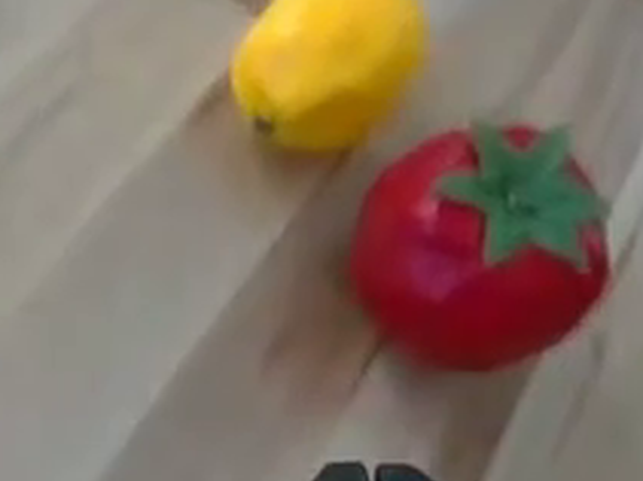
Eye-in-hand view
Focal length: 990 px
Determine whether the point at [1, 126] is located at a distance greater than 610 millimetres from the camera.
No.
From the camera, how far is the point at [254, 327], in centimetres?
27.3 centimetres.
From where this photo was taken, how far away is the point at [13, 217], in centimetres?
26.1 centimetres.
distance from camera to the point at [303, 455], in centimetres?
25.8 centimetres.
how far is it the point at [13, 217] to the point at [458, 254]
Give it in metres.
0.117 metres.
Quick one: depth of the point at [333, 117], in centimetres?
28.1 centimetres.
